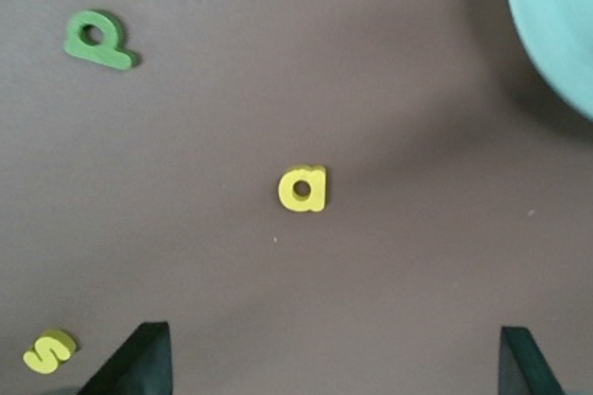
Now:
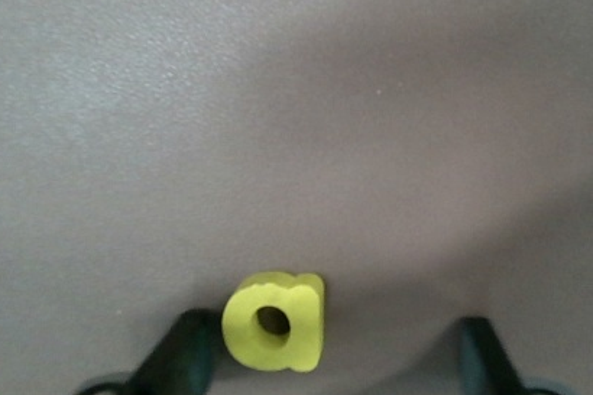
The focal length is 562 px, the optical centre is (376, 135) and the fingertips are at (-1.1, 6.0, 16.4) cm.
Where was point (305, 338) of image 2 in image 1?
[318, 195]
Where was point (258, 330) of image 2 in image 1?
[295, 192]
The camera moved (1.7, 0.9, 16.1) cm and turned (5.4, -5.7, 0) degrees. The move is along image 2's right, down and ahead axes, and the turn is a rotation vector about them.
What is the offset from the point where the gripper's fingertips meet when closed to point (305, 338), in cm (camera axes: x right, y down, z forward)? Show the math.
Same point in image 1: (318, 195)
Lens distortion: small
With the camera's turn undone = (318, 195) rotated by (-5.4, 5.7, 0) degrees = (374, 249)
Parallax in y = 249 - 338 = -89 px
Pixels from centre = 249 - 135 = 114 px
Depth = (focal length × move down - pixels from centre × move ahead) / parallax = (562 × 0.9 - 114 × 16.1) / (-89) = (505.8 - 1835.4) / (-89) = -1329.6 / (-89) = 14.9 cm
Right of the camera = (x - centre x) × depth / focal length = (305 - 376) × 14.9 / 562 = -1.9 cm
Down from the camera = (y - centre y) × depth / focal length = (338 - 135) × 14.9 / 562 = 5.4 cm
From the fingertips = (right, down, depth) - fingertips = (-1.9, 5.4, 14.9) - (-1.1, 6.0, 16.4) = (-0.8, -0.6, -1.5) cm
Would the fingertips close on that exact spot? yes
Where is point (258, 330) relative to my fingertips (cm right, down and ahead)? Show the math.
Same point in image 1: (295, 192)
Lens distortion: small
With the camera's turn undone = (295, 192) rotated by (-5.4, 5.7, 0) degrees = (351, 245)
Parallax in x = 351 - 258 = 93 px
Pixels from centre = 351 - 376 = -25 px
Depth = (focal length × move right - pixels from centre × move ahead) / parallax = (562 × 1.7 - (-25) × 16.1) / 93 = (955.4 - (-402.5)) / 93 = 1357.9 / 93 = 14.6 cm
Right of the camera = (x - centre x) × depth / focal length = (258 - 376) × 14.6 / 562 = -3.1 cm
Down from the camera = (y - centre y) × depth / focal length = (330 - 135) × 14.6 / 562 = 5.1 cm
From the fingertips = (right, down, depth) - fingertips = (-3.1, 5.1, 14.6) - (-1.1, 6.0, 16.4) = (-2.0, -0.9, -1.8) cm
Would the fingertips close on that exact spot? maybe
